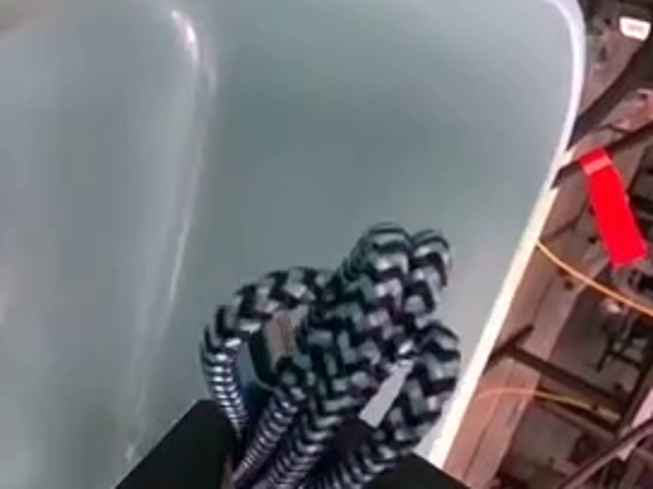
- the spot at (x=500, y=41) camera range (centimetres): 12
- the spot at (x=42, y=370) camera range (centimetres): 16
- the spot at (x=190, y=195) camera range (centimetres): 18
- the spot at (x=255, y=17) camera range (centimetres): 15
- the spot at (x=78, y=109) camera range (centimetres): 14
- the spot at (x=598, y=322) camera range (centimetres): 400
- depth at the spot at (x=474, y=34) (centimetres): 12
